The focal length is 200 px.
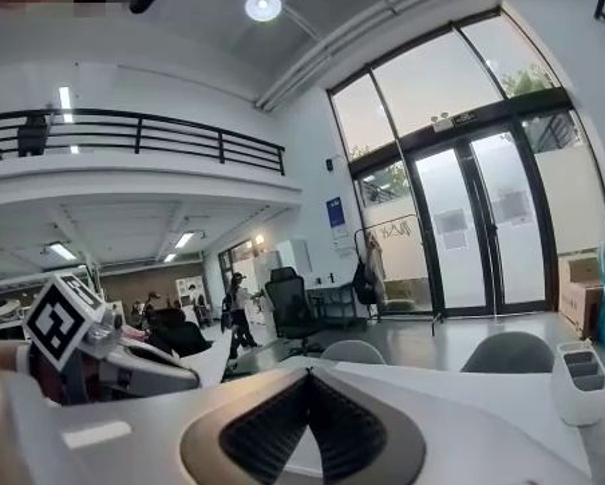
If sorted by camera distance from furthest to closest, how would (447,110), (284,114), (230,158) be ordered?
(284,114) → (230,158) → (447,110)

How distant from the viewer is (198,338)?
1.390 metres

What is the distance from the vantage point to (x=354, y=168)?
10.129 feet

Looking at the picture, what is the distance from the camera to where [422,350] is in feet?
5.550

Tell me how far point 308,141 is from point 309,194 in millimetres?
971

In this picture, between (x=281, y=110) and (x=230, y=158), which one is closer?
(x=230, y=158)

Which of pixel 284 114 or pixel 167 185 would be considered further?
pixel 284 114

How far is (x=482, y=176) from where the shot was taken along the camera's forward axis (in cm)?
191.5

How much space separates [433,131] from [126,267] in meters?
6.931

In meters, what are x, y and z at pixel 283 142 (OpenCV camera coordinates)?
(-0.391, -1.987, 3.874)

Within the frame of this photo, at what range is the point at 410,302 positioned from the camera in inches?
101.64

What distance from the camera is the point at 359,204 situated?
3.117 metres

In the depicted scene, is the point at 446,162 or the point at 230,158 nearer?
the point at 446,162

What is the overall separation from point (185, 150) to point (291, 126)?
6.711ft

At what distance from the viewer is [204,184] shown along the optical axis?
2.460 meters

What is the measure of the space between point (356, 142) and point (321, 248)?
1.830m

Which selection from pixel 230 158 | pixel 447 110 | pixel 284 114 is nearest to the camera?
pixel 447 110

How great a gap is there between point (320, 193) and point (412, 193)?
1445 millimetres

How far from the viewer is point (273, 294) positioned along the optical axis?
2.310 metres

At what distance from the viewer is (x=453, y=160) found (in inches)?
84.67

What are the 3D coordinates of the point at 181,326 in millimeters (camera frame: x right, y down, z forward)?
(-944, 620, 1346)

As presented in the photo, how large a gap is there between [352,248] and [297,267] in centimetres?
101.7

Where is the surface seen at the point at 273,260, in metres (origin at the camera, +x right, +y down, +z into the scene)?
(-0.526, 0.324, 3.648)
